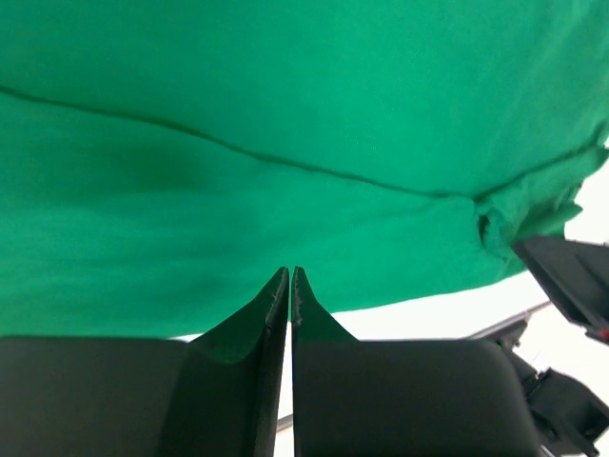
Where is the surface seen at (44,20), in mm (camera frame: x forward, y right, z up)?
(110, -77, 63)

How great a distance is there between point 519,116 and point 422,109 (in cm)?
10.9

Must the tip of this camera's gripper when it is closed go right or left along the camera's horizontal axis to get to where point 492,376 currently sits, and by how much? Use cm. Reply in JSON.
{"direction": "right", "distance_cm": 2.2}

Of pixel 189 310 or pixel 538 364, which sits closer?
pixel 189 310

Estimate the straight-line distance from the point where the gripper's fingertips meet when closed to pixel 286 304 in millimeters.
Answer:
38

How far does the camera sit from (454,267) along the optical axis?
1.090ft

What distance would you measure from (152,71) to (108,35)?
0.056ft

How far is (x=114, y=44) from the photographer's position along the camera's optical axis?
122 millimetres

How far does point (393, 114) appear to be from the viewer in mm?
206

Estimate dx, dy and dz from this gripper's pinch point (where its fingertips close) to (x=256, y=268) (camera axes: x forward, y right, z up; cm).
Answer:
(6.0, -2.1, -0.4)

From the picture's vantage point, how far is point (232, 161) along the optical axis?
16.6 cm

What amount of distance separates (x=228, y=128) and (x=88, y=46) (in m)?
0.057

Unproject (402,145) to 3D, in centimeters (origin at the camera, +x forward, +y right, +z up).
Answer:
(22.2, 5.8, 5.2)

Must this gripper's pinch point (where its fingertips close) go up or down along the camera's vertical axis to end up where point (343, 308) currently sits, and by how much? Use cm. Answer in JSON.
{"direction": "down", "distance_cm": 4.0}

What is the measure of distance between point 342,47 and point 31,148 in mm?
129

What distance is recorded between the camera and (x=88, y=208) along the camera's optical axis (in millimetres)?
143

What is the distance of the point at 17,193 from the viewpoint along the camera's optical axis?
0.128m

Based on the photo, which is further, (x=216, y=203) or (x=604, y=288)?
(x=604, y=288)

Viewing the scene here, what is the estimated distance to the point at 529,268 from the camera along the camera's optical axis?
12.42 inches

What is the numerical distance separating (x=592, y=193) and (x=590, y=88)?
202mm

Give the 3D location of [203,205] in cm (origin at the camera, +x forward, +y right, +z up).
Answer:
(17.0, -4.6, 1.2)

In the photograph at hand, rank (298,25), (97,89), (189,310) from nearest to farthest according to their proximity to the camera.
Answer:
1. (97,89)
2. (298,25)
3. (189,310)

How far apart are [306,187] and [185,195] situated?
0.065 meters

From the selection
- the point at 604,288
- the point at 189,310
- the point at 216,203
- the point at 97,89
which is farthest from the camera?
the point at 604,288

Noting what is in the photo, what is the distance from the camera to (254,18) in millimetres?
141

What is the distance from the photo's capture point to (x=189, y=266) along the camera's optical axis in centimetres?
18.4

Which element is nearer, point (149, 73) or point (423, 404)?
point (423, 404)
